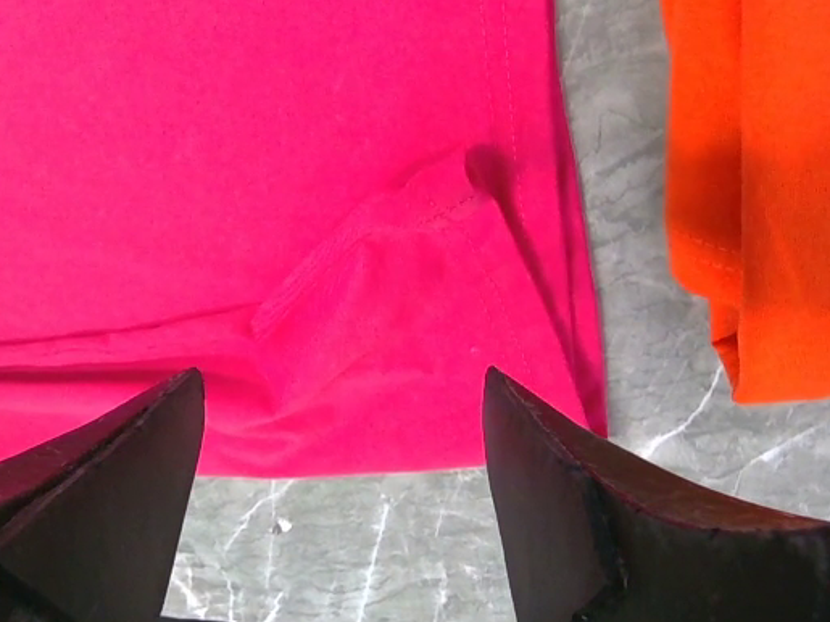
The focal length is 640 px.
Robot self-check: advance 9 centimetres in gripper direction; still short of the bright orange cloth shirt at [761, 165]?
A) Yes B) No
B
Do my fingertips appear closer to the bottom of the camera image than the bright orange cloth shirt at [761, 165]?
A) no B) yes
B
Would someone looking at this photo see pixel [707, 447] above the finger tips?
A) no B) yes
A
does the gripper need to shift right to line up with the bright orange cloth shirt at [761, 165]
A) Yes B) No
A
